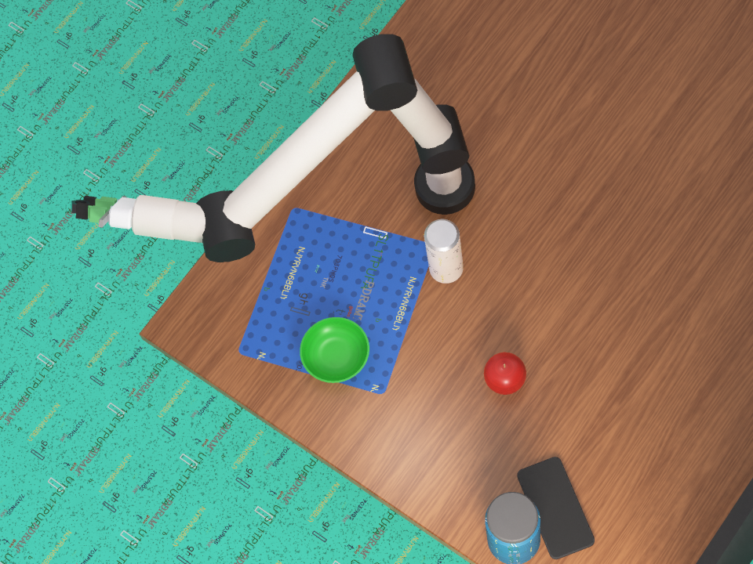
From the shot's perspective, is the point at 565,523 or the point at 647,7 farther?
the point at 647,7

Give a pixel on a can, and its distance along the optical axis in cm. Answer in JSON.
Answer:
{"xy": [444, 251], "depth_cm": 253.8}

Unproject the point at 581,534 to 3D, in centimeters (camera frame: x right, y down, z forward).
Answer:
(29.8, 36.7, 248.1)

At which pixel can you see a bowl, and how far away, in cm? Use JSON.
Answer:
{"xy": [334, 349], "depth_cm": 262.9}

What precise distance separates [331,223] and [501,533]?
61.5cm

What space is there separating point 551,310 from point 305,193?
1.445 ft

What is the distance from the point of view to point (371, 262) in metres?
2.68

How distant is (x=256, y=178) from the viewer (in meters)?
2.41

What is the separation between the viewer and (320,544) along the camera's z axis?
319.9 centimetres

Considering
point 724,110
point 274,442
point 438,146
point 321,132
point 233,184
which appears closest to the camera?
point 321,132

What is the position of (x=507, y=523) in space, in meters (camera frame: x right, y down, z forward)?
(0.182, 0.335, 2.368)

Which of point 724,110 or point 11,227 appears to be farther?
point 11,227

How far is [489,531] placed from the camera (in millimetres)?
2383

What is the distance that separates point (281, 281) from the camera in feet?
8.81

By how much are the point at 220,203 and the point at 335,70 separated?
1.20m

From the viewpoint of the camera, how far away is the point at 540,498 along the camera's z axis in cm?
250.7

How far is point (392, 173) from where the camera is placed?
274.0 cm

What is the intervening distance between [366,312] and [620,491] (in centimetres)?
47.8

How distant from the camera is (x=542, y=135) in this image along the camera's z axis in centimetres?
274.1
